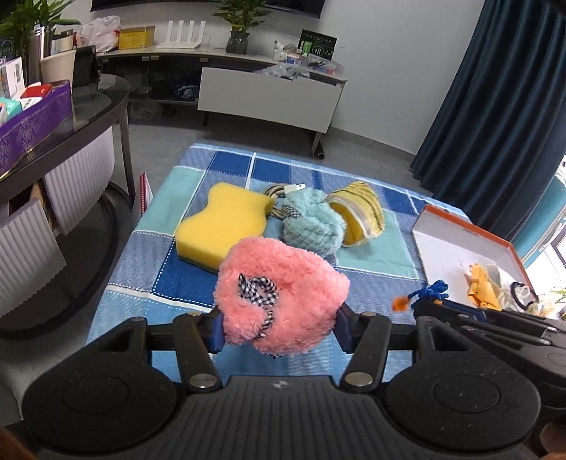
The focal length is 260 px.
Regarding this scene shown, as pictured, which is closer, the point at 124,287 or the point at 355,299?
the point at 124,287

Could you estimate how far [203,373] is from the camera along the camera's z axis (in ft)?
0.208

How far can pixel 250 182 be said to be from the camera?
0.337m

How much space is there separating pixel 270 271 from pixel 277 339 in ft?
0.104

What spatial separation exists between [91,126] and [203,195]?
219 mm

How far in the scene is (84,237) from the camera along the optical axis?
60.3 centimetres

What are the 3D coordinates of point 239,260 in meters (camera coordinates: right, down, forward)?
(-0.021, 0.009, 0.128)

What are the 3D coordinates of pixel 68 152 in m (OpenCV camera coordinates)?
(-0.289, -0.122, 0.255)

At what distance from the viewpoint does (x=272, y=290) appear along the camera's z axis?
0.395 ft

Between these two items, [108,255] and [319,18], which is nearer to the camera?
[108,255]

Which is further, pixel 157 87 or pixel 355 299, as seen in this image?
pixel 157 87

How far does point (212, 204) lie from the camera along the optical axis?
0.246m

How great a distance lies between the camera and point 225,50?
0.989 meters

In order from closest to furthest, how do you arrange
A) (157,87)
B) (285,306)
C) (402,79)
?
1. (285,306)
2. (157,87)
3. (402,79)

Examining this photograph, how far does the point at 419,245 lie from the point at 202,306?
0.922 ft

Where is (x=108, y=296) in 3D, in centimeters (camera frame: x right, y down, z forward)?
(-14.3, 4.4, 18.1)

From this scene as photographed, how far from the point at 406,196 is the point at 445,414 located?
0.438 metres

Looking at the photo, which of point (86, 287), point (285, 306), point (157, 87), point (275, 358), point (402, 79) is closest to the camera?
point (285, 306)

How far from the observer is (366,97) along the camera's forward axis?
130.1 cm

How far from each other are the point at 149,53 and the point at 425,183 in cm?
157.0

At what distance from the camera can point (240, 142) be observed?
3.902 feet

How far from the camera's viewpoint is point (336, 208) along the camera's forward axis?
0.859ft

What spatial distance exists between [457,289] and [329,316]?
26.6cm
